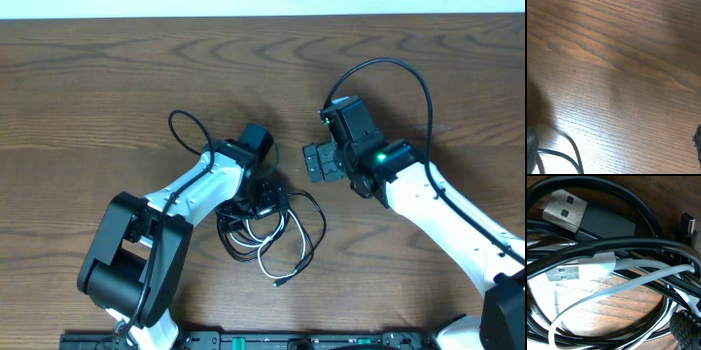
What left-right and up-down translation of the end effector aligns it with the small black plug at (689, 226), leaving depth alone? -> 2 inches right, 2 inches up
